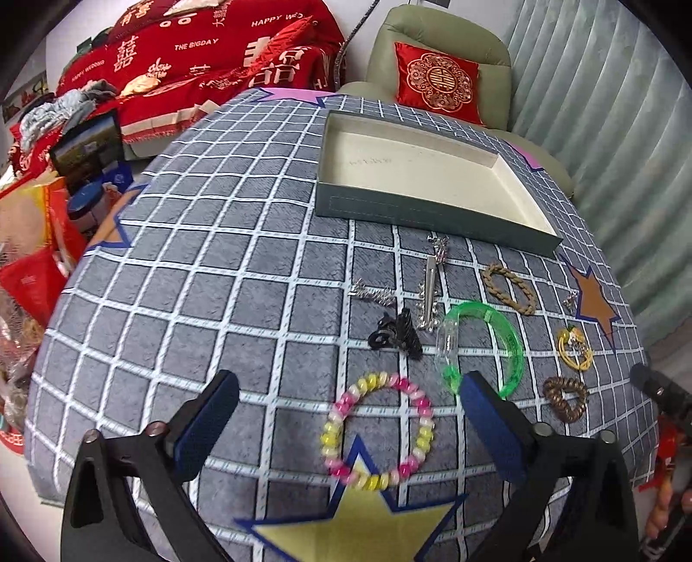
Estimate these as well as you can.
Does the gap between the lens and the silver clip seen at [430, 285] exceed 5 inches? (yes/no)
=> yes
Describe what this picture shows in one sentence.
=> A robot gripper reaches over a table with a grey checked cloth, where a beaded bracelet, a green ring, hair ties and other small accessories lie in front of an empty open box, with a red-covered sofa and a green armchair behind.
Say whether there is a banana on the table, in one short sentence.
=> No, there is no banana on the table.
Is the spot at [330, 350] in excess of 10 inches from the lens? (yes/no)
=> no
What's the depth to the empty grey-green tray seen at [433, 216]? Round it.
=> Maybe 9 inches.
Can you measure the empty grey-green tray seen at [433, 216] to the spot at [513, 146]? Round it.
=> Somewhere around 23 inches.
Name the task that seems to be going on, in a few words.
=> Putting small accessories into a box
